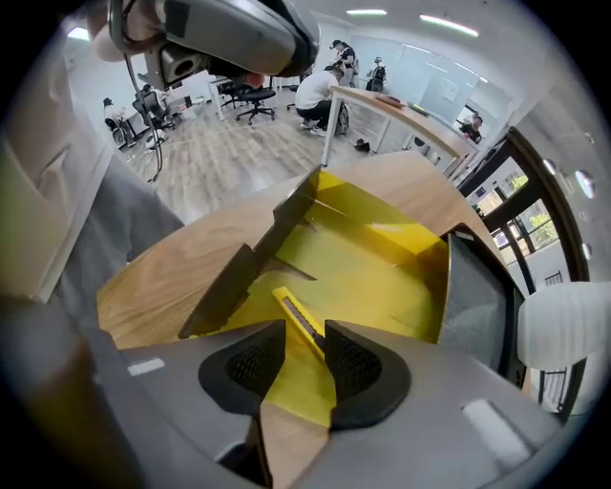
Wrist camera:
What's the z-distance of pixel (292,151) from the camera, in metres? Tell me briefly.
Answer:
In this image, the depth of pixel (292,151) is roughly 1.424 m.
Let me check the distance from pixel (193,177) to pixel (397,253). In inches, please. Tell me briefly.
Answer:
The Euclidean distance from pixel (193,177) to pixel (397,253) measures 69.4 in.
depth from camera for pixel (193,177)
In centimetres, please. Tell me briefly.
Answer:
Pixel (193,177) sits 116.8 cm from the camera.
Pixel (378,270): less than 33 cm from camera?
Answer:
Yes
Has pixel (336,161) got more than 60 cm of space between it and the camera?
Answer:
Yes
